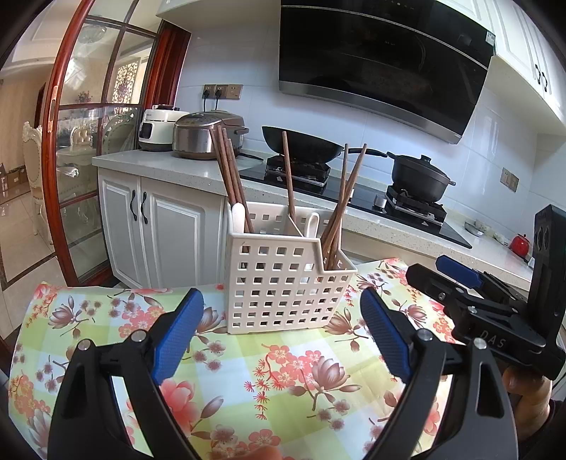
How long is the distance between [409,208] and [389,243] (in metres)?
0.24

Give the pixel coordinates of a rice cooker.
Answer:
(205, 134)

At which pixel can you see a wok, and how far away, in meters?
(301, 145), 0.654 meters

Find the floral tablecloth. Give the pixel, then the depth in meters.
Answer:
[283,382], 0.199 meters

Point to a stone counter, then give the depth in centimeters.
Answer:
(170, 166), 63.4 centimeters

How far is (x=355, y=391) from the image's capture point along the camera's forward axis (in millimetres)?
194

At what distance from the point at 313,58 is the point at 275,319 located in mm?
957

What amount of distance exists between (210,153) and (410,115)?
884 millimetres

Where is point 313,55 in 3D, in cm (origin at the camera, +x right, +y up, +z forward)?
(13.1, 74.1, 67.9)

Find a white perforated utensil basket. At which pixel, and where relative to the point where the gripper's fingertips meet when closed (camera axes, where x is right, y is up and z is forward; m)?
(287, 283), offset (0.005, -0.018, 0.093)

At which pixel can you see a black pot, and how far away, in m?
(417, 175), 0.604 m

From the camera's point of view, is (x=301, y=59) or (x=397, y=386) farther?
(x=301, y=59)

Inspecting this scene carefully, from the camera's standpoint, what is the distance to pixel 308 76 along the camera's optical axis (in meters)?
0.77

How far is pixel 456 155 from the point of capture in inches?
31.70

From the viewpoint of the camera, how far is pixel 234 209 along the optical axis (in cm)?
21.8

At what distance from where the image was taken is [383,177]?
97.4cm

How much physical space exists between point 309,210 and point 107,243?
1.16m

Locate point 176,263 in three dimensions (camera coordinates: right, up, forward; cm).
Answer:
(-40.3, -11.4, 75.6)

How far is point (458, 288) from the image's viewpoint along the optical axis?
11.1 centimetres

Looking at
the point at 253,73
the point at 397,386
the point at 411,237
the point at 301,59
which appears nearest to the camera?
the point at 397,386

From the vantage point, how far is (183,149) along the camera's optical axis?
776mm

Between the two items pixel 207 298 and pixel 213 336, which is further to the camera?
pixel 207 298

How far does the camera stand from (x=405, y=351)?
0.205ft
